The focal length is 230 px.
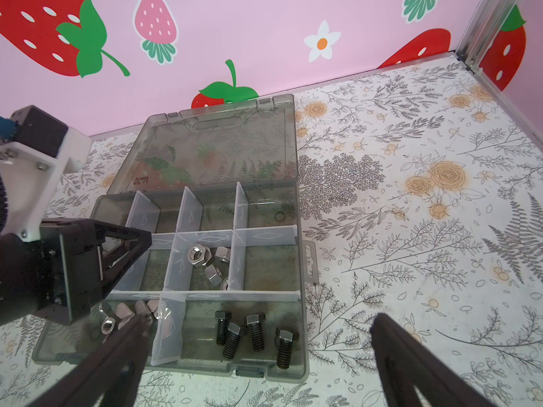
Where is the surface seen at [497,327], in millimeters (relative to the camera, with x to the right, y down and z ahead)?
(219, 112, 236)

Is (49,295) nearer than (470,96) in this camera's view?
Yes

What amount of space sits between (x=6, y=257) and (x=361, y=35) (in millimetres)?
532

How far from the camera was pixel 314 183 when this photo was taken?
341mm

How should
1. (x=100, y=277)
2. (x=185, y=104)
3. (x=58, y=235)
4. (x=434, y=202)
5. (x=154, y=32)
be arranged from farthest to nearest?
(x=185, y=104) > (x=154, y=32) > (x=434, y=202) > (x=100, y=277) > (x=58, y=235)

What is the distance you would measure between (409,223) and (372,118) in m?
0.176

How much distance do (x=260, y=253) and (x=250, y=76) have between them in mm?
329

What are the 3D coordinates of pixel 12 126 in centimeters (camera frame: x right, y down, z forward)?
(-18.4, -5.1, 15.2)

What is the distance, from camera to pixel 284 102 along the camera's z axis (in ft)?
1.385

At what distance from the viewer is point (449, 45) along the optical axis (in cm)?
44.4

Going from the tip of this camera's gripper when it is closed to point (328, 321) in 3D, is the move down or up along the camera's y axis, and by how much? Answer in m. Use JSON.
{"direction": "down", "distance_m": 0.073}

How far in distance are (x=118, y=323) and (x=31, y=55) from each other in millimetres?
450

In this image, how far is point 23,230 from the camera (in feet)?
0.501

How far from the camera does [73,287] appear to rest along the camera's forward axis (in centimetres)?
16.0

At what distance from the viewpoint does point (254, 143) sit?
397 mm

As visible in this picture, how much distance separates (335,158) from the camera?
1.171ft

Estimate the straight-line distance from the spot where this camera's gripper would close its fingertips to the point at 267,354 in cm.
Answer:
18.7

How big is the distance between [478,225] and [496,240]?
22mm

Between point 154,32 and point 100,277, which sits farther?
point 154,32

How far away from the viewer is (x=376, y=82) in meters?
0.419

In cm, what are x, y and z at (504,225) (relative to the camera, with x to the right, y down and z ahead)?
(26.9, 2.3, 27.8)

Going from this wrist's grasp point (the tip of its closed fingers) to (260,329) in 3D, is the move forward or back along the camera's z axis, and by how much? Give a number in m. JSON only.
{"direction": "forward", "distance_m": 0.153}

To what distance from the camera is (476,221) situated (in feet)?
0.932

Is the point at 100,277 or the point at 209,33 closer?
the point at 100,277

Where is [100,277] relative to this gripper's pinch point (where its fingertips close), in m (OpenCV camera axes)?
(-0.134, 0.008, 0.086)

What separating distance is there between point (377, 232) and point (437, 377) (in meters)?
0.246

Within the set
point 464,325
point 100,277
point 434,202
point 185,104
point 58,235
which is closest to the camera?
point 58,235
